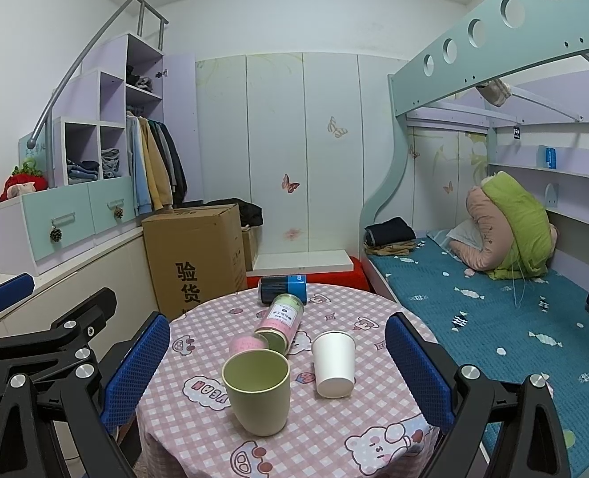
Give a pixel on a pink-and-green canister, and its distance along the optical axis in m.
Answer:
(285, 319), 0.471 m

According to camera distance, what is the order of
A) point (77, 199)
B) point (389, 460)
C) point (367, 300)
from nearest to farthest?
point (389, 460), point (367, 300), point (77, 199)

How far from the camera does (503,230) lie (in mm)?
1187

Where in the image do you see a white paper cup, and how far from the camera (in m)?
(334, 370), 0.348 m

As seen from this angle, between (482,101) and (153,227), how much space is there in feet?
8.237

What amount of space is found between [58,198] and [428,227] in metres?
2.262

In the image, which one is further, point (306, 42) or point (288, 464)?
point (306, 42)

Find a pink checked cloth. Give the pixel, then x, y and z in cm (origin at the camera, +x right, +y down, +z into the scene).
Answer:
[320, 456], at (3.7, 26.2, 25.3)

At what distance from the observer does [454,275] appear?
4.383 feet

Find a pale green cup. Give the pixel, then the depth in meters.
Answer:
(258, 392), 0.251 meters

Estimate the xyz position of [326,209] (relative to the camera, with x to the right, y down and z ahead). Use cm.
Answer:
(23.0, -20.5, 192.5)

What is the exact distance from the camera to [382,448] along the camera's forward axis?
0.254m

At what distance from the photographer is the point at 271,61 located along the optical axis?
163.4 centimetres

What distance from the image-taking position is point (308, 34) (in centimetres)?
158.5

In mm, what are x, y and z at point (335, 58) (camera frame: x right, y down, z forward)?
(315, -1278, 1631)

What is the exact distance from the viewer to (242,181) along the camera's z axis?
6.110ft

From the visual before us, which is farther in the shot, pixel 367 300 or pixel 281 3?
pixel 281 3

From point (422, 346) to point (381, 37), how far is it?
2244 millimetres

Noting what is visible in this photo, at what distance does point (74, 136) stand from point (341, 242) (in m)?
1.829

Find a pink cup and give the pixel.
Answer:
(247, 343)

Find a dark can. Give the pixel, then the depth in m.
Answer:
[282,286], 0.623 m

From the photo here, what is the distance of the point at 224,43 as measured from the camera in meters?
1.587

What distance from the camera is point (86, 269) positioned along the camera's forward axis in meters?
0.808
